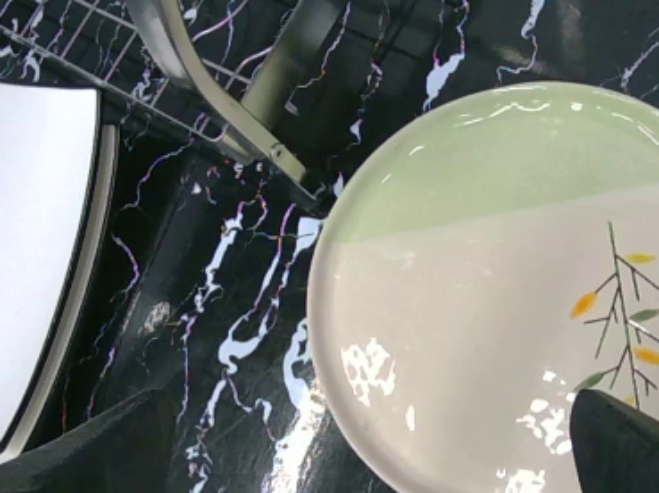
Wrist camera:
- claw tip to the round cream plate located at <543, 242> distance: 0.205 meters
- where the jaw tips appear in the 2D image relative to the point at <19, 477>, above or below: above
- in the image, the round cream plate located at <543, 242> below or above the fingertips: above
